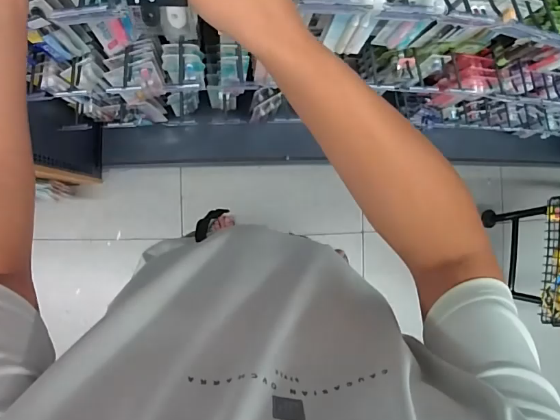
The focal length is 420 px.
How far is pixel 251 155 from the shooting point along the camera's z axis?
137.8 centimetres

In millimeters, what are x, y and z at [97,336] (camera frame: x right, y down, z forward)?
(-115, 84, 244)

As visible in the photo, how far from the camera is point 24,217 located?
0.247 m

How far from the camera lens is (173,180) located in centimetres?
135.6

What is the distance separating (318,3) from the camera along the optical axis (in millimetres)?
395

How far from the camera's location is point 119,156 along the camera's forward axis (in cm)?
128.0

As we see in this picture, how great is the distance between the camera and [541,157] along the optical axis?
1.438 meters

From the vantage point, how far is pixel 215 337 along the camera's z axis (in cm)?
26.7

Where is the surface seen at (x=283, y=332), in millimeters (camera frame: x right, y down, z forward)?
(4, 84, 282)

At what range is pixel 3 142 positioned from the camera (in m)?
0.191

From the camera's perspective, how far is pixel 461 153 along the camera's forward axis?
4.557 ft

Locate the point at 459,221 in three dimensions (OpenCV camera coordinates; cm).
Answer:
(13.6, 0.9, 29.6)
